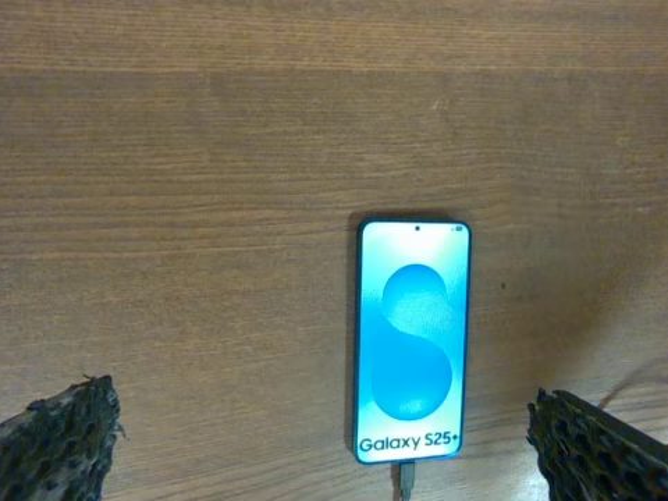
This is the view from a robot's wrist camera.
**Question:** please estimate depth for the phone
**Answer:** about 28.8 cm

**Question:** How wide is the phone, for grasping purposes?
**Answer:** about 7.4 cm

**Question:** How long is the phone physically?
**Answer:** about 15.7 cm

